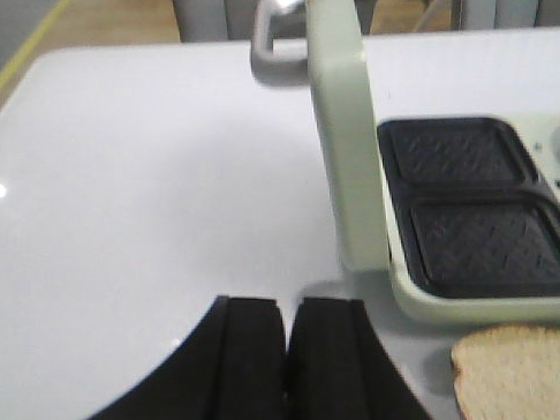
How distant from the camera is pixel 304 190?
23.37 inches

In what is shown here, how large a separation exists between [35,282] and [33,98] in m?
0.35

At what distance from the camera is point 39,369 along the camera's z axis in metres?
0.44

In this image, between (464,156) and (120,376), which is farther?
(464,156)

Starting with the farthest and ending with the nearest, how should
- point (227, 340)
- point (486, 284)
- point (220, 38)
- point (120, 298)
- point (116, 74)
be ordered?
point (220, 38)
point (116, 74)
point (120, 298)
point (486, 284)
point (227, 340)

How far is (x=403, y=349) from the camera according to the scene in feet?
1.44

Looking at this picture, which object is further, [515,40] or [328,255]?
[515,40]

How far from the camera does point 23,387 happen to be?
0.43m

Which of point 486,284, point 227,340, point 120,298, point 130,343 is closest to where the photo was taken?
point 227,340

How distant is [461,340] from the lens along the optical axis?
1.333ft

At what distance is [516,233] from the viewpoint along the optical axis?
45.6cm

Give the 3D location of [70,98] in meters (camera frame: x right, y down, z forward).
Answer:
(-0.279, -0.149, 0.764)

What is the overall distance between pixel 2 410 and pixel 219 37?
1.15 meters

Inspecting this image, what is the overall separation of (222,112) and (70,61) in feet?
0.94

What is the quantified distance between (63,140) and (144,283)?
27.2 cm

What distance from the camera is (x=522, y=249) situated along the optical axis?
0.44 meters

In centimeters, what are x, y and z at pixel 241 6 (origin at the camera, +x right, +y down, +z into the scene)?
(-9.5, -50.1, 139.9)

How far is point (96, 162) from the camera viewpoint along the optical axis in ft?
2.13

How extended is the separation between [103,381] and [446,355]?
261 mm

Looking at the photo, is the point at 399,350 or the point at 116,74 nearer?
the point at 399,350

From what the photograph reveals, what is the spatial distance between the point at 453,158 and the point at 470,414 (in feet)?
0.83

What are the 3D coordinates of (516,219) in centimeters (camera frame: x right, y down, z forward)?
(19.7, 0.8, 46.9)

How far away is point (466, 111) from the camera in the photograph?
0.70 m
